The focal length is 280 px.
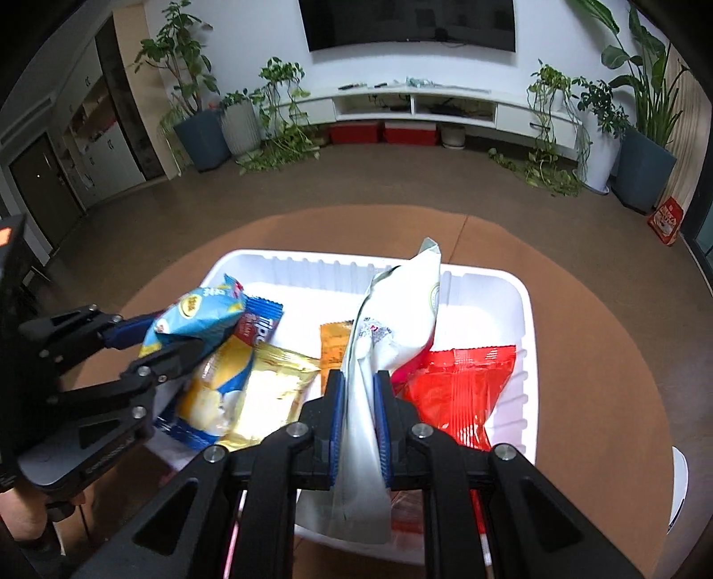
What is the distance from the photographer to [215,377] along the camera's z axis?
16.3 centimetres

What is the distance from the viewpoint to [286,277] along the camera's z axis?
235mm

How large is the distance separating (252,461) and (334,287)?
17.3 centimetres

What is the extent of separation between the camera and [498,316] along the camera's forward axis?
0.611 feet

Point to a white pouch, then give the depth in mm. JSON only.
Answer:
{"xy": [391, 320], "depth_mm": 138}

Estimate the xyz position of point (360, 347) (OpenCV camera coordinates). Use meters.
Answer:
(0.001, 0.018, 0.124)

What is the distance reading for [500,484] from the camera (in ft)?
0.170

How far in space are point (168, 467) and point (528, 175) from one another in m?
1.689

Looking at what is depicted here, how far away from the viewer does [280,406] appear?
167 mm

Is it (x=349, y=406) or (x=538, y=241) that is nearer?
(x=349, y=406)

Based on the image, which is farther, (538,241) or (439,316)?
(538,241)

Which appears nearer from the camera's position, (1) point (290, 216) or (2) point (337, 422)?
(2) point (337, 422)

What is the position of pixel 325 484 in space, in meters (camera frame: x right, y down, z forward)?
(-0.008, 0.048, 0.063)

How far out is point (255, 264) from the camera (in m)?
0.236

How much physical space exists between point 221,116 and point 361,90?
40.59 inches

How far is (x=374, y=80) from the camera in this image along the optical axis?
1.308 meters

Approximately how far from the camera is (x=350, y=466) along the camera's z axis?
88mm

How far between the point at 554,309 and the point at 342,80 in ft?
6.229
